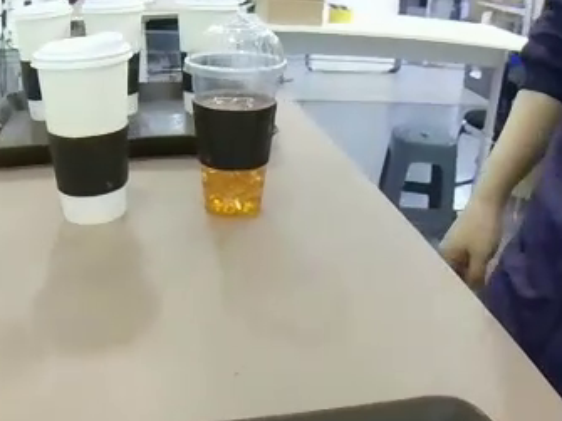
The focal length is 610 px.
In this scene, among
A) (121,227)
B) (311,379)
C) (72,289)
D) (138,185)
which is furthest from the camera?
(138,185)

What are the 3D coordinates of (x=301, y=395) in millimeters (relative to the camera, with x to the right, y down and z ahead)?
(13, 111, 357)

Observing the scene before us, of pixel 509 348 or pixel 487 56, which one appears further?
pixel 487 56

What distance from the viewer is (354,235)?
21.99 inches

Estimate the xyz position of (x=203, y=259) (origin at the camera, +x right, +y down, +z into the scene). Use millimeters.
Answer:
(-64, 40, 504)

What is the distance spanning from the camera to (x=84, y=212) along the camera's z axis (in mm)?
547

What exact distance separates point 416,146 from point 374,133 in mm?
1443

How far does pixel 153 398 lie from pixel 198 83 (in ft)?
0.942

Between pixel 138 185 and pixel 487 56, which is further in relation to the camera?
pixel 487 56

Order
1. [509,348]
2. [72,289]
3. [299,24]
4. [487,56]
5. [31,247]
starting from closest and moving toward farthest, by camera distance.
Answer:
[509,348], [72,289], [31,247], [299,24], [487,56]

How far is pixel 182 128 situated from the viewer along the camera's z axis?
824 millimetres

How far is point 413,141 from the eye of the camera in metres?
2.442

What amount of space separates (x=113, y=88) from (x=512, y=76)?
9.551ft

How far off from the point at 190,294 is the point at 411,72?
217.54 inches

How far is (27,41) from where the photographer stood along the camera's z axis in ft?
2.544

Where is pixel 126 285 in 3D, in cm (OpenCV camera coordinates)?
(-12.0, 5.8, 46.0)

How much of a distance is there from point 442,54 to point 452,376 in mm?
1950

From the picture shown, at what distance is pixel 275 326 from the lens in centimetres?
42.2

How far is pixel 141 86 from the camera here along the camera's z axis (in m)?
0.945

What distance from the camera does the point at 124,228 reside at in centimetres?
54.9

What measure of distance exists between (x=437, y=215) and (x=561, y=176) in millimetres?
2027

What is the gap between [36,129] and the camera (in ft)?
2.615

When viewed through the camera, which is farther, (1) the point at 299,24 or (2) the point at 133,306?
(1) the point at 299,24
